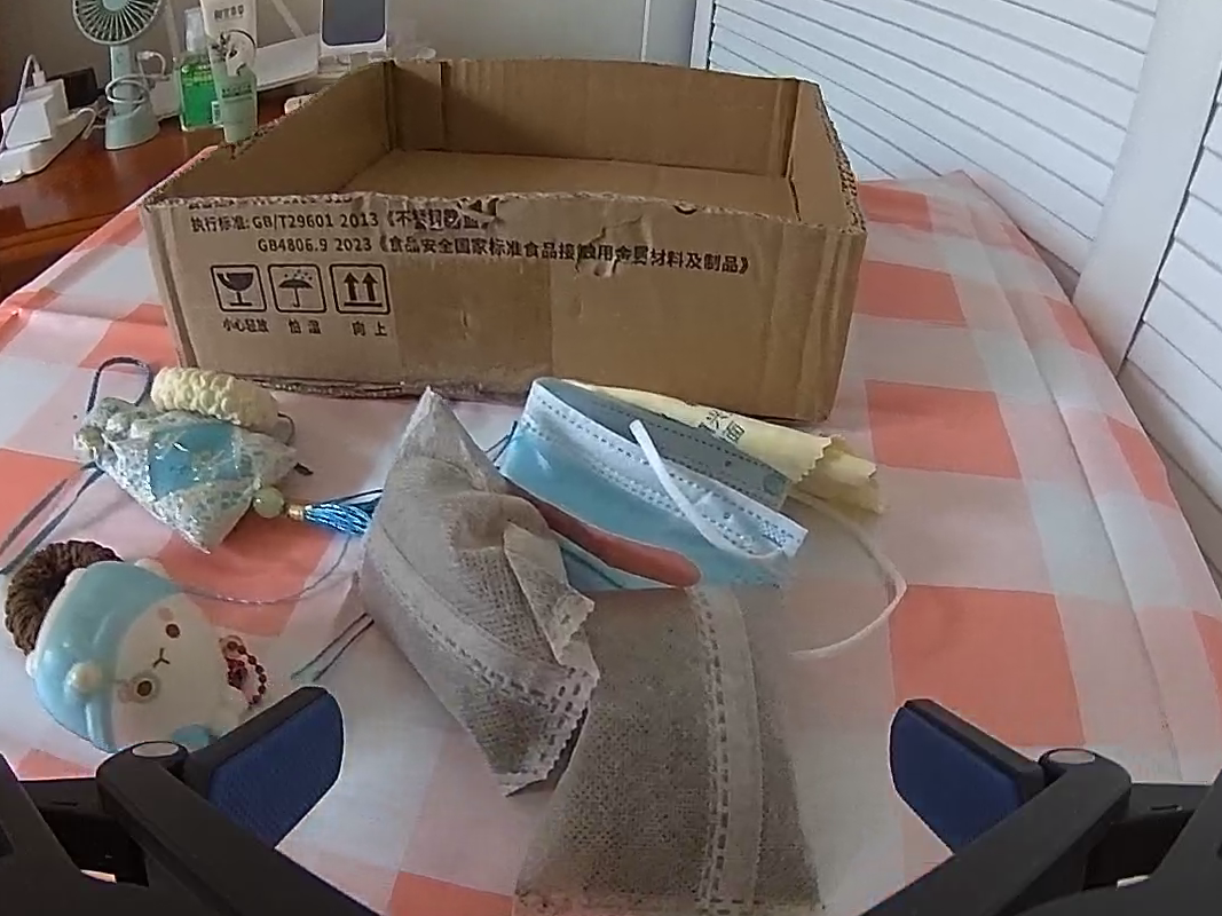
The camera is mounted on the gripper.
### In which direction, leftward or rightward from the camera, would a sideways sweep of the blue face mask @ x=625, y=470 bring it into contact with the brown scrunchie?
leftward

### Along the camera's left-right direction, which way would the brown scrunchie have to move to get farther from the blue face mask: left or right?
left

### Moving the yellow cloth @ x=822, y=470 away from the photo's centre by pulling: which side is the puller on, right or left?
right

